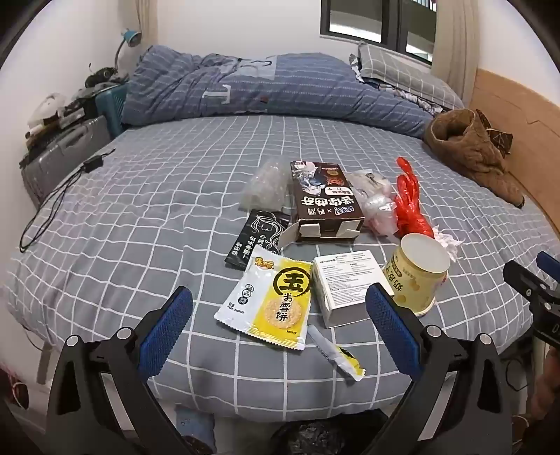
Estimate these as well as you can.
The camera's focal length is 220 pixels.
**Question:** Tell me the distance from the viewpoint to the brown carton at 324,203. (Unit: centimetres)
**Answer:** Looks like 28.8 centimetres.

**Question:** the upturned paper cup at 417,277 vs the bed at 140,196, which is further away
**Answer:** Probably the bed.

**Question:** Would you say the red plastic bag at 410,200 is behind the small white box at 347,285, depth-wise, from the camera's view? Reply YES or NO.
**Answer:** YES

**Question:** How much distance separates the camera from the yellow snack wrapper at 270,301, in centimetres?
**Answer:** About 21.5 centimetres from the camera.

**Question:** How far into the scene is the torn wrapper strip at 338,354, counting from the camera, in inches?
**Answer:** I'd estimate 7.1 inches.

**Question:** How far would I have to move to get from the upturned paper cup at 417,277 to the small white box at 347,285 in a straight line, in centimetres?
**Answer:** I'd say 7.4 centimetres.

